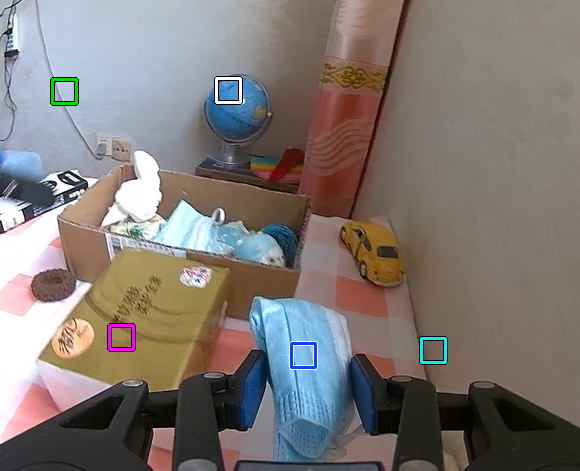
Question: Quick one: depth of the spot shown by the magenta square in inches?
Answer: 8.0

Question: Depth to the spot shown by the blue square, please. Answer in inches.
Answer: 4.8

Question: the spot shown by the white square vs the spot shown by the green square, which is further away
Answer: spot shown by the green square

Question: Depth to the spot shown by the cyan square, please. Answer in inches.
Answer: 11.7

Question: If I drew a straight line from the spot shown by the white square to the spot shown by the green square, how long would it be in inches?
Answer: 30.2

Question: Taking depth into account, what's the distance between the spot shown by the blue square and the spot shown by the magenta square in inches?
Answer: 5.4

